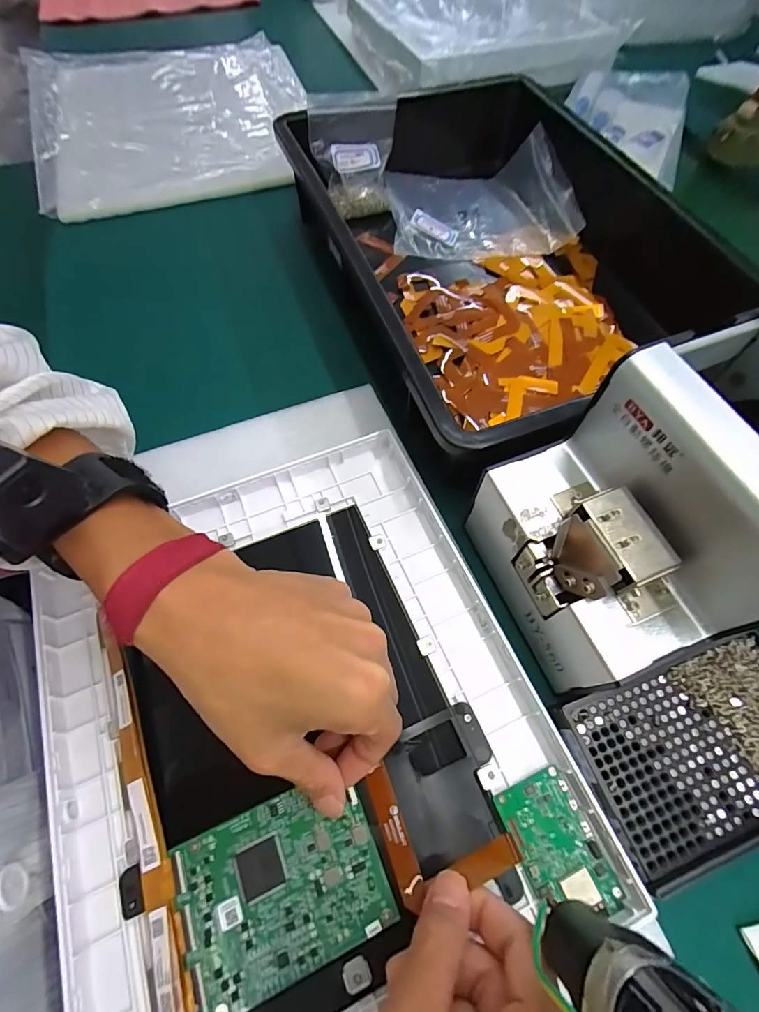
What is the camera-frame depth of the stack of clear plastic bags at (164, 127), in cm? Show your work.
Opposite edges: (31, 135), (306, 106)
Real size across the line of sight ≈ 37.2 cm
Apparent size = √((306 - 31)² + (135 - 106)²) = 277 px
Focal length ≈ 430 px
Distance from the camera = focal length × real size / apparent size = 430 × 37.2 / 277 = 57.7 cm
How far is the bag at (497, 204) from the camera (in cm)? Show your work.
Opposite edges: (394, 246), (573, 190)
Real size across the line of sight ≈ 20.2 cm
Apparent size = √((573 - 394)² + (246 - 190)²) = 188 px
Distance from the camera = focal length × real size / apparent size = 430 × 20.2 / 188 = 46.2 cm
